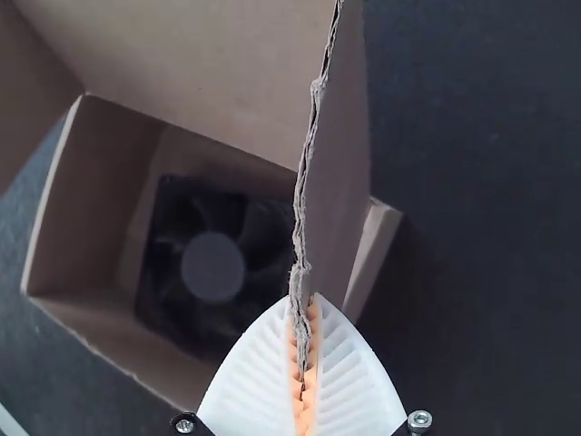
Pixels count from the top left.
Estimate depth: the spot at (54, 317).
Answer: I'd estimate 0.248 meters.
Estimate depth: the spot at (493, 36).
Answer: I'd estimate 0.266 meters.
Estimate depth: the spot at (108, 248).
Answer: I'd estimate 0.319 meters.
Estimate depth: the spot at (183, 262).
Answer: I'd estimate 0.287 meters.
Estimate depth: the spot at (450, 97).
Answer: I'd estimate 0.274 meters.
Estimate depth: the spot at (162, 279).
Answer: I'd estimate 0.299 meters.
